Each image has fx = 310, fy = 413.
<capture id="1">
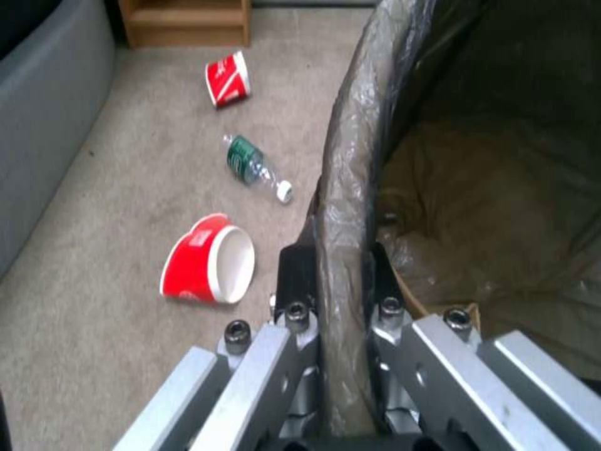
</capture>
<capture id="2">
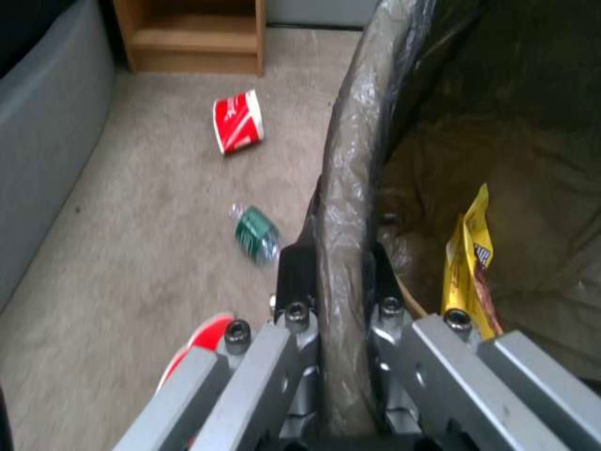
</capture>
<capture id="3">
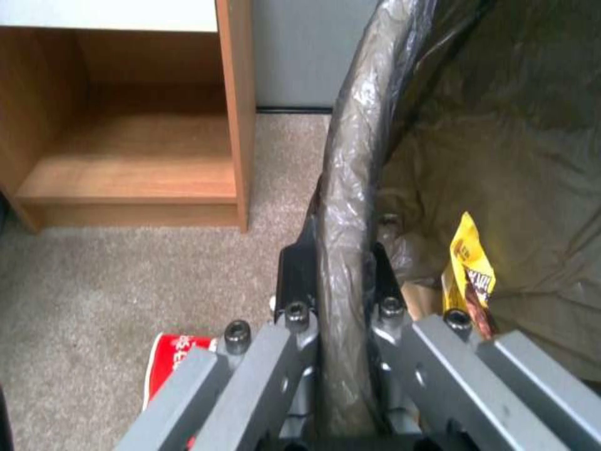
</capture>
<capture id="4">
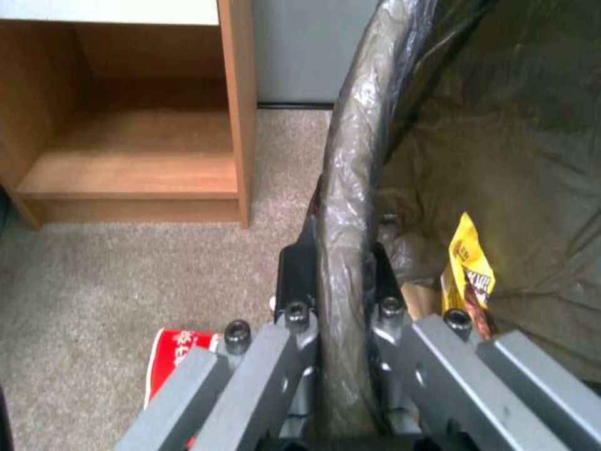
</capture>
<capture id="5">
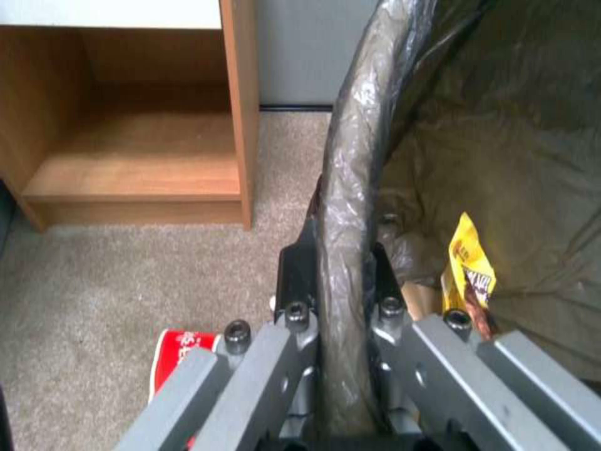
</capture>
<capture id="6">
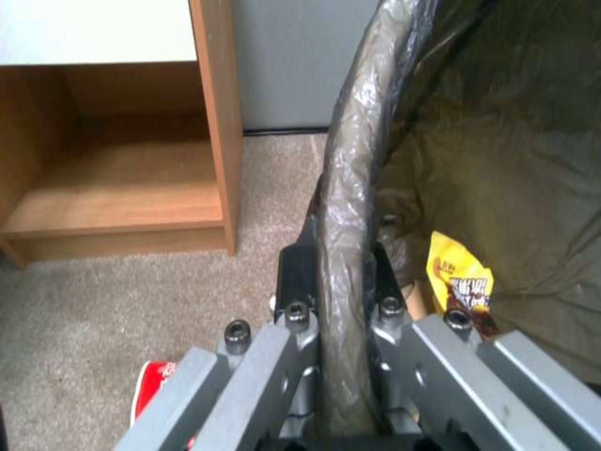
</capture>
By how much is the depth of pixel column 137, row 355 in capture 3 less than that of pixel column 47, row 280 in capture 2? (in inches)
2.7 inches
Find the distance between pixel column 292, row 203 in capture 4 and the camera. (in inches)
23.6 inches
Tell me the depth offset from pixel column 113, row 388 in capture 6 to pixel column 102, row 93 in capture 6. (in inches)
10.4 inches
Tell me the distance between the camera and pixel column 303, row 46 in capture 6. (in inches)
26.2 inches
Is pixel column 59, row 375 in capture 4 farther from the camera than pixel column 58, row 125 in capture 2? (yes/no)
no
